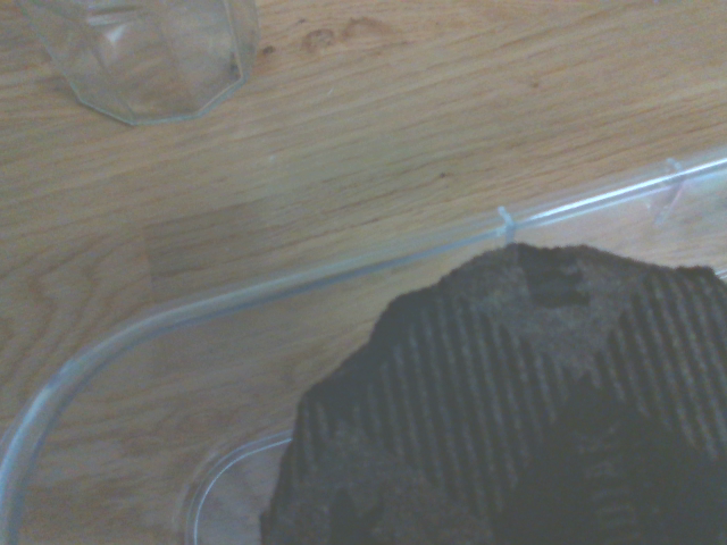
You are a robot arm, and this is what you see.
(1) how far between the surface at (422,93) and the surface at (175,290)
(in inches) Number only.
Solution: 4.3
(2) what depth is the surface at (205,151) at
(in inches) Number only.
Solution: 9.3
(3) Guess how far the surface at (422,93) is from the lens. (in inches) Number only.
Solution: 9.8
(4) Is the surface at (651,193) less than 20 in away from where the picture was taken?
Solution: yes
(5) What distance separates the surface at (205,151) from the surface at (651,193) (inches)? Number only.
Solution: 6.0
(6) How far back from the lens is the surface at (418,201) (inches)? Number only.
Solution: 9.0
